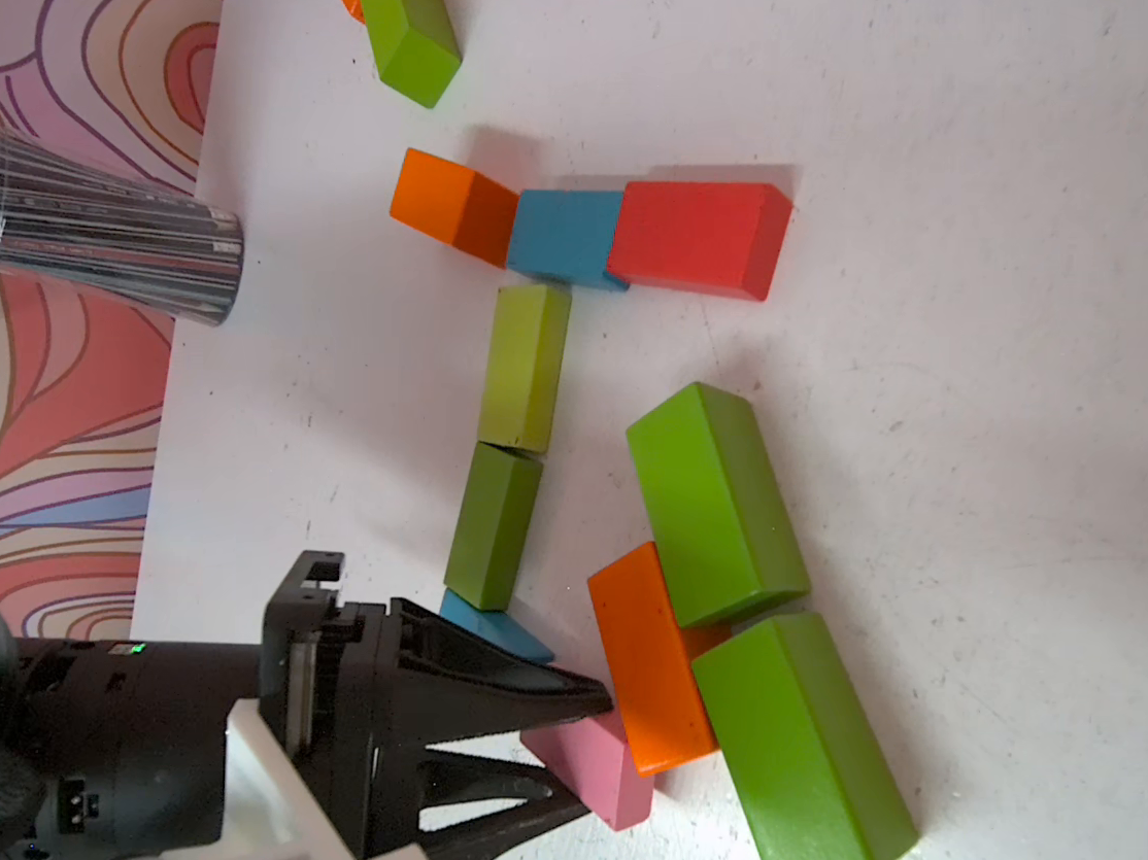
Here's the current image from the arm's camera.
Quick one: is the blue block seen at 565,224 under 2 centimeters wide? -> no
How far should the jaws open to grab the green block seen at 722,532 (cm)? Just the number. -> 3.8
Which is farther away in this picture, the red block seen at 696,232 or the green block seen at 722,532? -> red block
Depth of the orange block seen at 647,648 from the viewer (cm)? Just the number. -> 20.7
